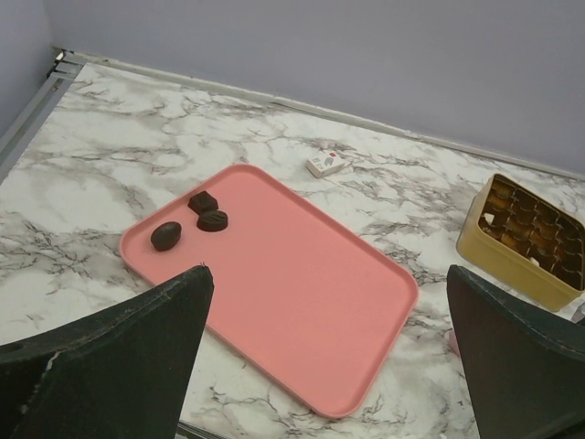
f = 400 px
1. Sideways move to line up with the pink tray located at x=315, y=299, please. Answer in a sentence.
Compared with the fingertips, the pink tray located at x=315, y=299 sits off to the side by 2.8 cm left.
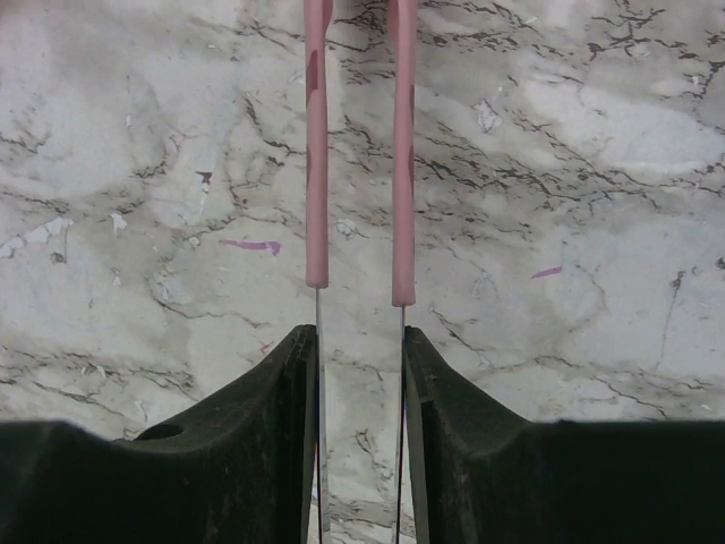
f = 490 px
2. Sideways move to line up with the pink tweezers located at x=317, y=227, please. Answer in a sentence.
Compared with the fingertips, the pink tweezers located at x=317, y=227 sits off to the side by 1.1 cm left.
